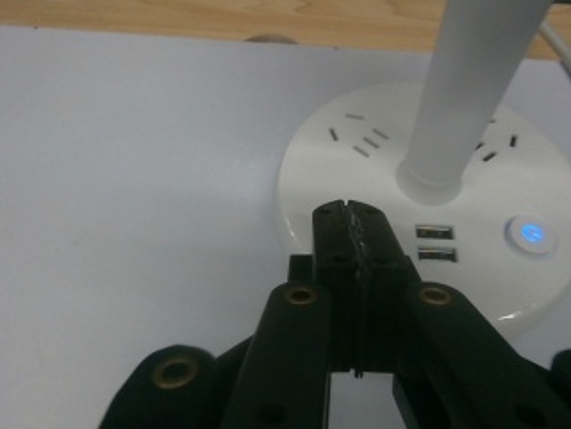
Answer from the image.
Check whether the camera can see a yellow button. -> No
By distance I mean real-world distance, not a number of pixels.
Can you estimate how far pixel (182, 117) is from pixel (364, 159)? -> 11.3 centimeters
What's the camera depth reading for pixel (206, 210)? -> 18.3 centimeters
Please determine how far apart the lit blue button at (529, 235) and pixel (166, 319) are. -> 13.9 centimeters
